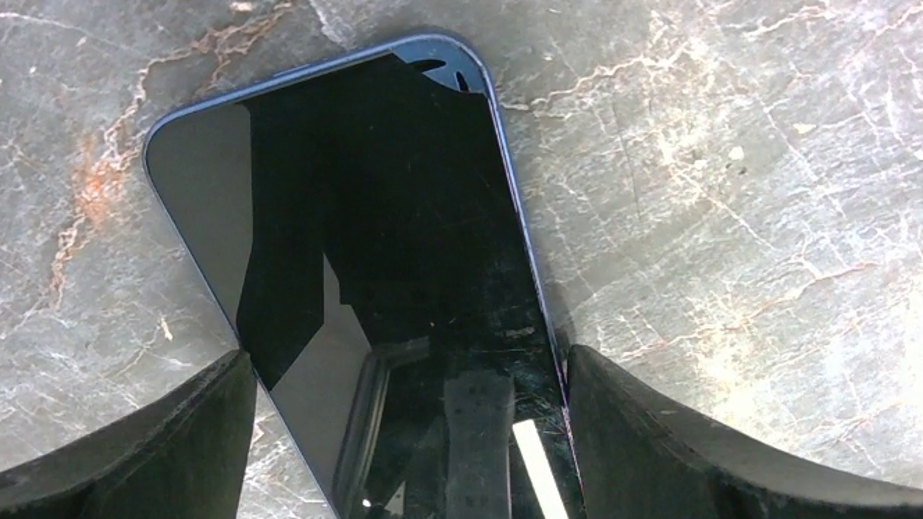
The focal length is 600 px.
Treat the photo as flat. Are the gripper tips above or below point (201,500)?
Above.

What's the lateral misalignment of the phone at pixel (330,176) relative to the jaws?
Left 1.8 centimeters.

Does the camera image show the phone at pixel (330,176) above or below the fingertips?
Above.

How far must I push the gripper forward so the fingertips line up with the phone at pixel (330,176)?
1.4 centimeters.

